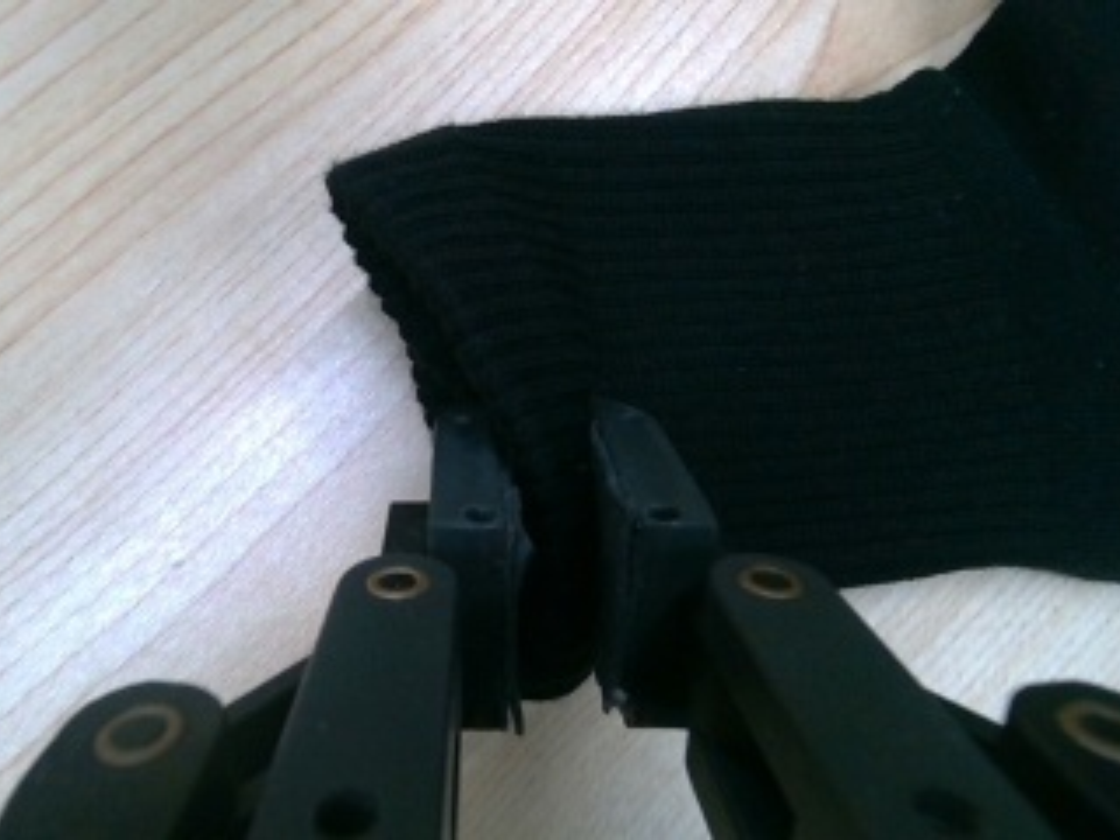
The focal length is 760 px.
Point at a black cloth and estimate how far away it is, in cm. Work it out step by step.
Pixel: (876, 281)
Opposite edges: (766, 103), (853, 581)
Span in the image = √((853 - 766)² + (581 - 103)²) = 486 px
Physical span ≈ 6.8 cm
Depth = focal length · physical span / span in the image = 760 · 6.8 / 486 = 10.6 cm
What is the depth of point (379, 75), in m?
0.128
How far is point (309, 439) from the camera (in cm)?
11.9
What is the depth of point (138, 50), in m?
0.126
